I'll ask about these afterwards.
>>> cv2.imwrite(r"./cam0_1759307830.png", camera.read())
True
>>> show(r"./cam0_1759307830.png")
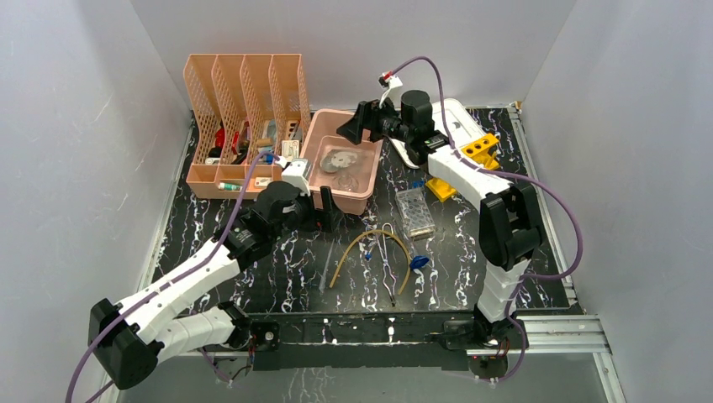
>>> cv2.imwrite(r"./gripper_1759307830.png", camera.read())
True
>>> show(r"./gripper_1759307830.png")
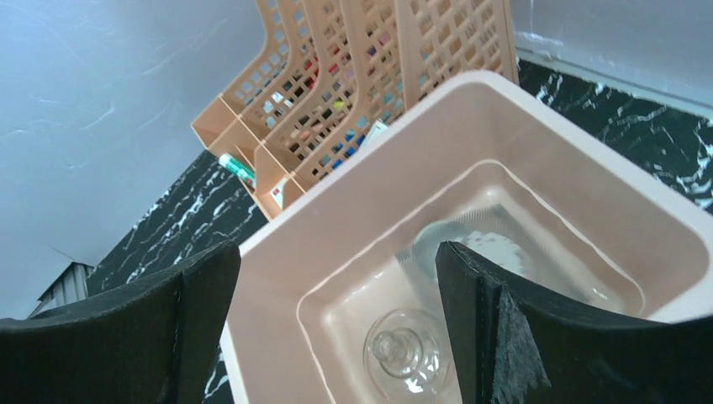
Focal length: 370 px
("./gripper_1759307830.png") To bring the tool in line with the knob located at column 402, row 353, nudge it right.
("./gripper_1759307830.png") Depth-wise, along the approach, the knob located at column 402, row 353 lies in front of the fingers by 1.1cm.
